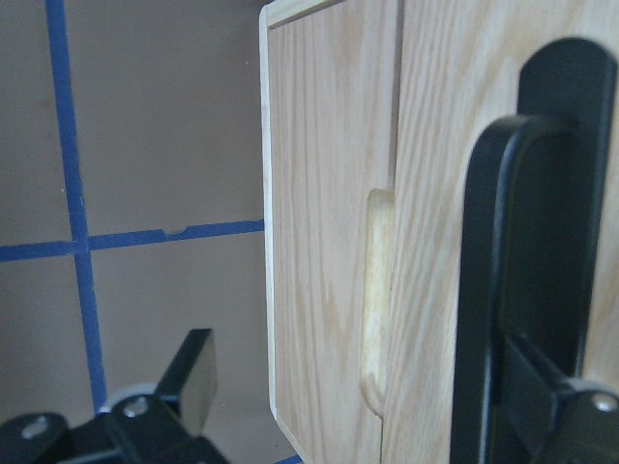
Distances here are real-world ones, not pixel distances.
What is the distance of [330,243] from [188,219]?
125mm

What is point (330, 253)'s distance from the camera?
0.268 metres

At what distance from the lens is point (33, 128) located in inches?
10.91

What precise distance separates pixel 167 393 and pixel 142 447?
0.93 inches

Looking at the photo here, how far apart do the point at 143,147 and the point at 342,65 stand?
0.155 m

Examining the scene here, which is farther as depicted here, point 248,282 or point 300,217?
point 248,282

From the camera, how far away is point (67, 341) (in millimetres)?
315

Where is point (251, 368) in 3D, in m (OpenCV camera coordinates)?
(-0.057, 0.119, 0.390)

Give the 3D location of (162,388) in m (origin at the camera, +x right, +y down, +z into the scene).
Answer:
(-0.038, 0.038, 0.110)

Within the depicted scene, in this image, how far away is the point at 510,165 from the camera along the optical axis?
0.415ft

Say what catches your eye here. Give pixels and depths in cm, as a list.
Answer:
- bar (527,272): 14.3 cm

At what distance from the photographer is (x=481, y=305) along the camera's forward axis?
136 millimetres

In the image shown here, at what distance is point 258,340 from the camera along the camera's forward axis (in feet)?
1.270

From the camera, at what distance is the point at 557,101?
0.460 ft

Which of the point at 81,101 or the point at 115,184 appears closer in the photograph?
the point at 81,101

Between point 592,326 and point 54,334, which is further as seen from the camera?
point 54,334

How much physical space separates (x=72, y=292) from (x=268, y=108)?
0.614ft

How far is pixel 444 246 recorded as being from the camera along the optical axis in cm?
18.6
